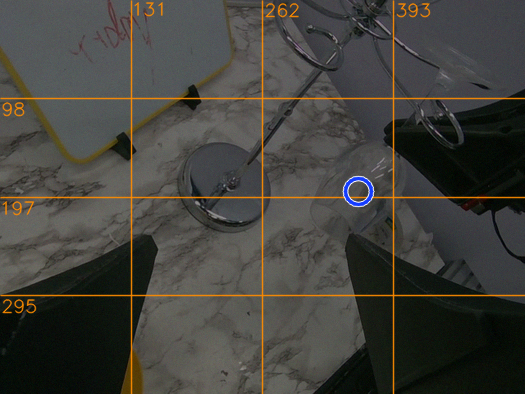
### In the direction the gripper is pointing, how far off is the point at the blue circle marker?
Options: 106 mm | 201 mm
106 mm

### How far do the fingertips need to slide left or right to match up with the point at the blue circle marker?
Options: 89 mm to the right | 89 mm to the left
89 mm to the right

